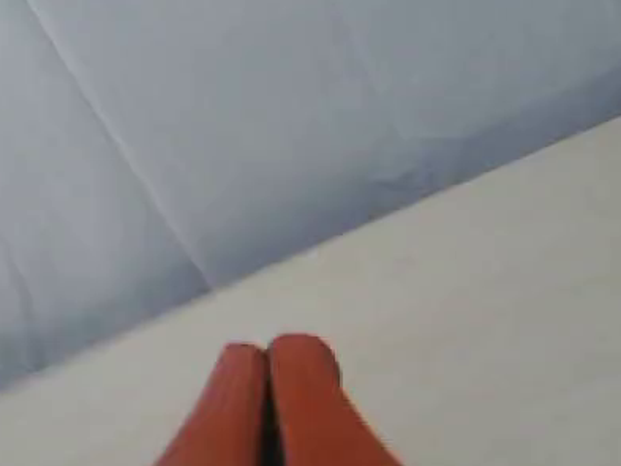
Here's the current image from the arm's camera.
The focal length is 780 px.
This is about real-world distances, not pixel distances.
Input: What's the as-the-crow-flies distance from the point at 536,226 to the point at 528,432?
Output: approximately 21.0 cm
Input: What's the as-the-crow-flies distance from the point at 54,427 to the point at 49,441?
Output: approximately 1.7 cm
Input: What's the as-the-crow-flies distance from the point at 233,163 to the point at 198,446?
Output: approximately 67.9 cm
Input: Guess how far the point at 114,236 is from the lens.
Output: approximately 78.8 cm
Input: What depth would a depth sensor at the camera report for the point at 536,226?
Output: approximately 59.8 cm
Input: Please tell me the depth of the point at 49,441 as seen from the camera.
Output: approximately 56.9 cm
